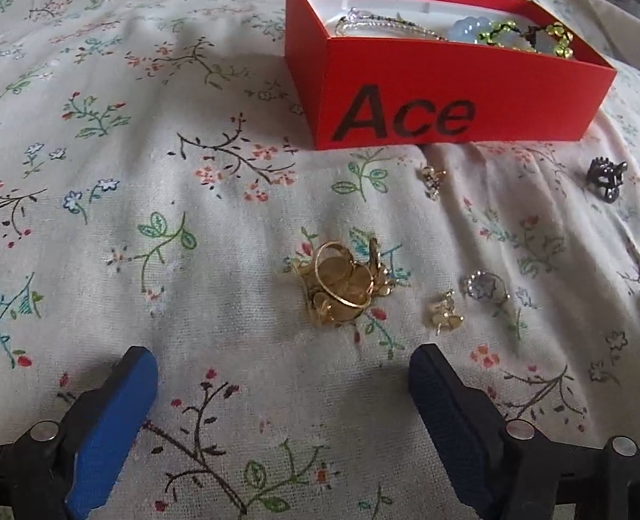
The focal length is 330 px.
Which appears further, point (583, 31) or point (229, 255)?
point (583, 31)

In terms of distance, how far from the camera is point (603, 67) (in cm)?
15.6

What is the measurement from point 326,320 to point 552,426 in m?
0.089

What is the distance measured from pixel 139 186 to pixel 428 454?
0.139m

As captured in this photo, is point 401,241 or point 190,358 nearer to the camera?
point 190,358

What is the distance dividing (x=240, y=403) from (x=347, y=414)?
31 mm

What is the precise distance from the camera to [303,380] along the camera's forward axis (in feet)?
0.369

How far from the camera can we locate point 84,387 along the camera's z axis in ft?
0.314

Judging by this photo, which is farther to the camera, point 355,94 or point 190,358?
point 355,94

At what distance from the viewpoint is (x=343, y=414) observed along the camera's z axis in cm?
10.7

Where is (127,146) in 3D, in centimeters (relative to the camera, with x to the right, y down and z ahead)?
(-8.4, -5.0, 15.2)

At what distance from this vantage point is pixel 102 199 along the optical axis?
0.134 meters

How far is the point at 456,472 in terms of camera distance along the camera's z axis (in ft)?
0.248

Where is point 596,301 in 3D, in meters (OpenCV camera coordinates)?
(0.118, 0.019, 0.135)

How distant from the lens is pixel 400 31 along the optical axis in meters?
0.186

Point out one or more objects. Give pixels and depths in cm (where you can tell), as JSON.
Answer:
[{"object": "bedspread", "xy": [83, 223], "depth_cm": 12.7}, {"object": "gold rings", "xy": [338, 283]}, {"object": "red box", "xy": [455, 107], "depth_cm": 16.8}]

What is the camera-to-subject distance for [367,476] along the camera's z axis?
9.6 centimetres

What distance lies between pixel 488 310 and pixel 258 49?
0.199m
